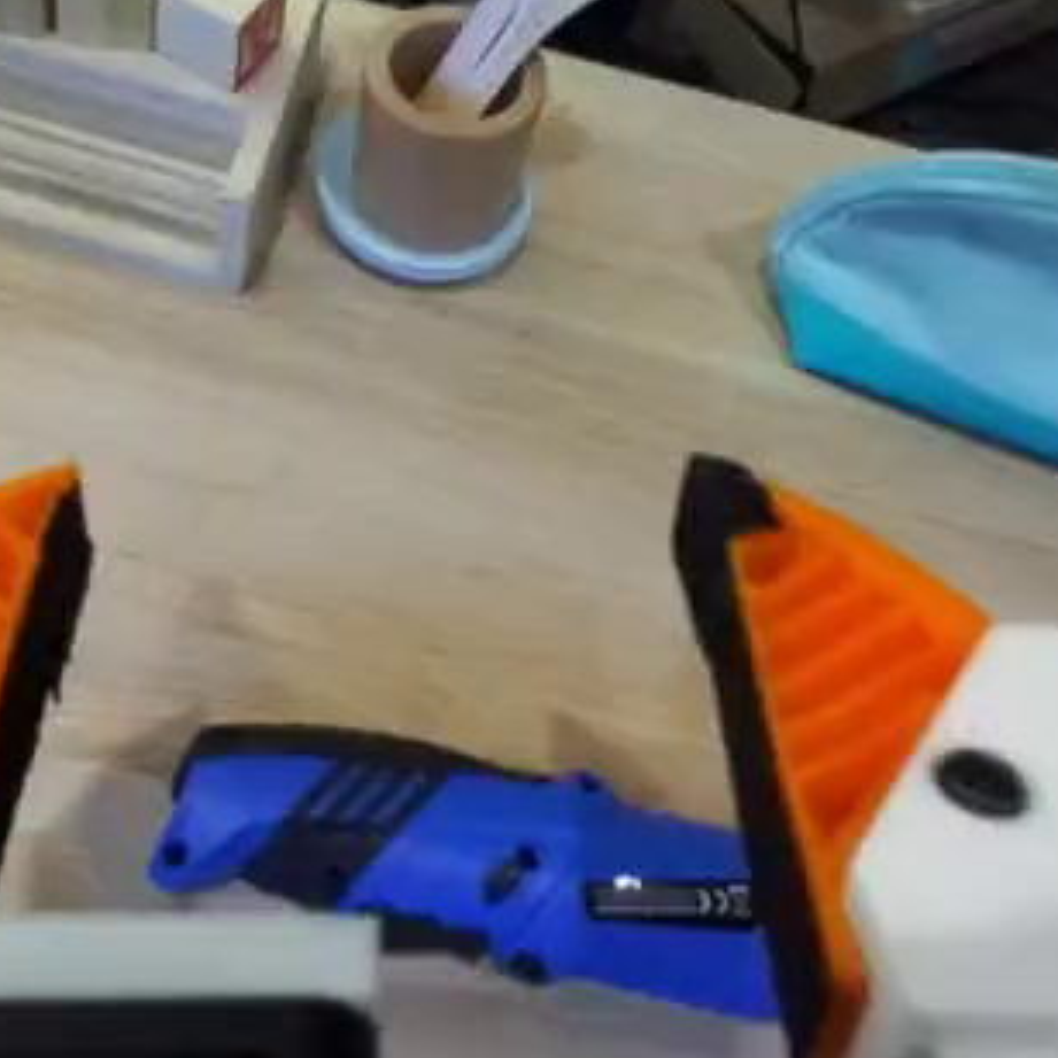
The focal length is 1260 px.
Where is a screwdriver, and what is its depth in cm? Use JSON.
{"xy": [442, 849], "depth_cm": 31.0}
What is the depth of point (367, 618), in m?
0.381
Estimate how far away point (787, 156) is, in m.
0.495
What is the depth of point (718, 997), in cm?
30.9
